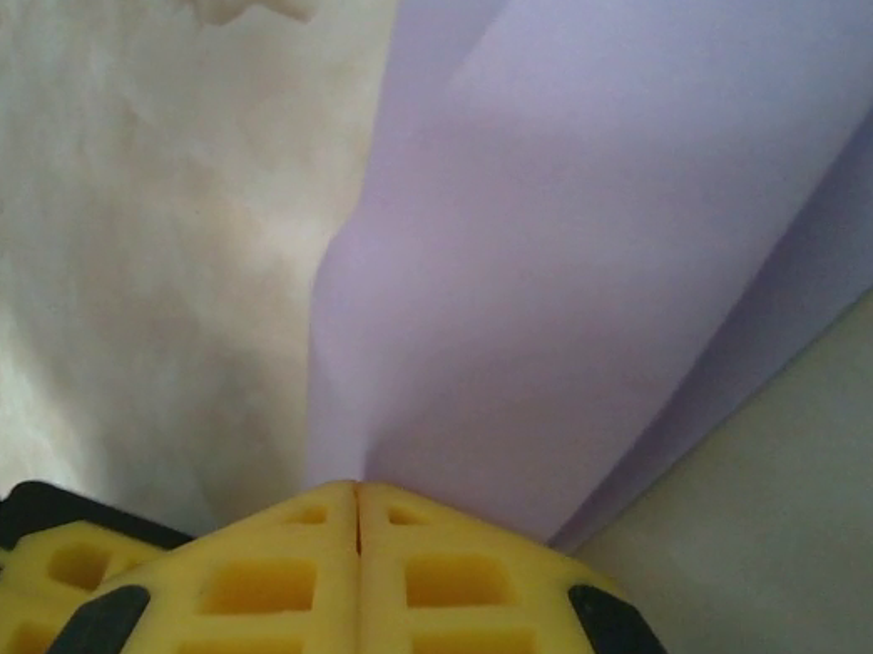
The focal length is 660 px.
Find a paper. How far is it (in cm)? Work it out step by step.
Pixel: (561, 228)
Edges: (362, 199), (843, 199)
Size in the image = 843 − 362 = 481 px
Actual size ≈ 6.4 cm
Depth = focal length × actual size ÷ size in the image = 660 × 6.4 ÷ 481 = 8.8 cm
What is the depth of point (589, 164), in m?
0.09
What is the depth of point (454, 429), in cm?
10.3
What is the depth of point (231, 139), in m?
0.14
